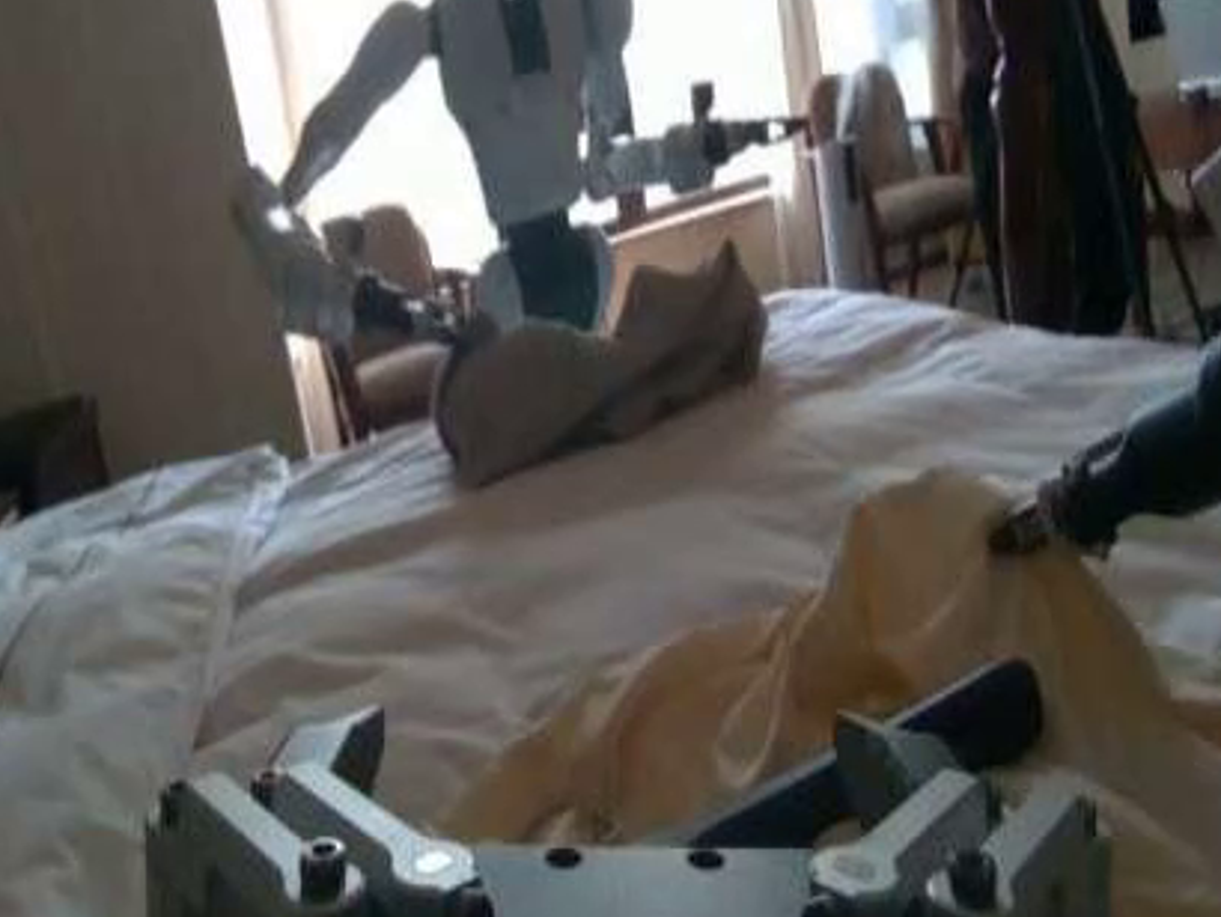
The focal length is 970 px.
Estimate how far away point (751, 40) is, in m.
4.807
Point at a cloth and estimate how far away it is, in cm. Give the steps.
Position in the image: (546, 391)
Opposite edges: (441, 440), (757, 299)
Span in pixels = √((757 - 441)² + (440 - 299)²) = 346 px
True span ≈ 47.2 cm
Depth = focal length × true span / span in pixels = 970 × 47.2 / 346 = 132.3 cm
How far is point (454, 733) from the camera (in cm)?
70.2
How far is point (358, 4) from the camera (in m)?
4.262
